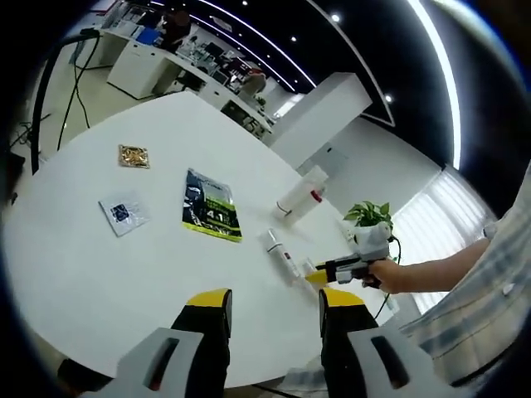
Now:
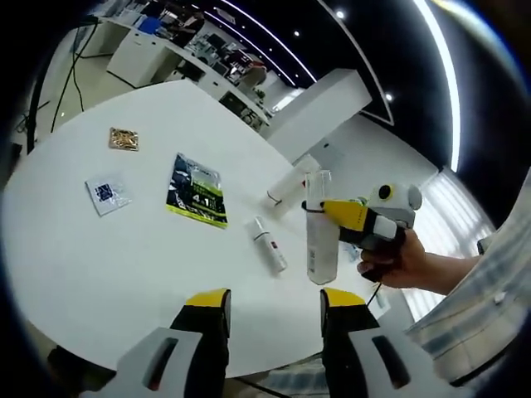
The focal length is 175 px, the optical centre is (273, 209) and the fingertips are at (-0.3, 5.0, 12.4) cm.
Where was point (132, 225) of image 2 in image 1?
[150, 244]
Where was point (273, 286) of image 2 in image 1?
[287, 296]
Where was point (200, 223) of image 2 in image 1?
[216, 239]
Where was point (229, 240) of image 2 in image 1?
[244, 254]
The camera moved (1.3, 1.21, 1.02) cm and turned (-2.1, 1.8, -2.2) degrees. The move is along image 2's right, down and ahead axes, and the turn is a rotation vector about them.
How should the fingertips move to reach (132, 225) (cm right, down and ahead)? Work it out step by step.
In image 1: (150, 244)
Lens distortion: too large to triangulate
Depth by eye ≈ 15.9 cm
Right of the camera ≈ -16.9 cm
Down from the camera ≈ 1.8 cm
From the fingertips = (right, down, depth) - fingertips = (-16.9, 1.8, 15.9) - (-0.3, 5.0, 12.4) = (-16.6, -3.2, 3.5) cm
Between the fingers? no
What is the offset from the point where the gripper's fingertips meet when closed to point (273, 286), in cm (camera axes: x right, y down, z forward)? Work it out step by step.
In image 1: (287, 296)
Lens distortion: small
Corrected for the turn = (287, 296) rotated by (2.1, -1.8, 2.2) degrees = (278, 288)
Disparity in x = 278 - 273 = 5 px, too small to triangulate
Depth by eye ≈ 30.1 cm
Right of the camera ≈ 0.0 cm
Down from the camera ≈ 14.1 cm
From the fingertips = (right, down, depth) - fingertips = (0.0, 14.1, 30.1) - (-0.3, 5.0, 12.4) = (0.3, 9.1, 17.7) cm
Between the fingers? no
